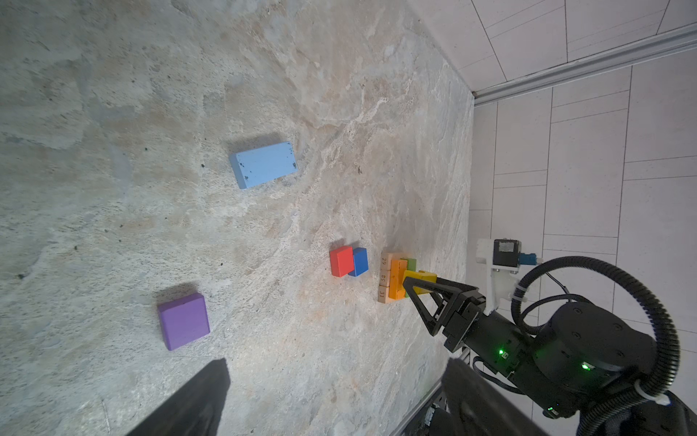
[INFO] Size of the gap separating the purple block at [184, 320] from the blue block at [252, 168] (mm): 88 millimeters
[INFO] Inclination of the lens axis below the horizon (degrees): 41 degrees
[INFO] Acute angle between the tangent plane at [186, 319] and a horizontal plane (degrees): 2 degrees
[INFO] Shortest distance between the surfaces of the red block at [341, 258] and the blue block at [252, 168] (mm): 106 millimeters
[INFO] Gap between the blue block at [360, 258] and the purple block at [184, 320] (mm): 184 millimeters
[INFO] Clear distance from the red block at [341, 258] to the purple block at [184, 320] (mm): 150 millimeters
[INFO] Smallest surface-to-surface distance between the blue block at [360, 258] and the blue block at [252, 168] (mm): 134 millimeters
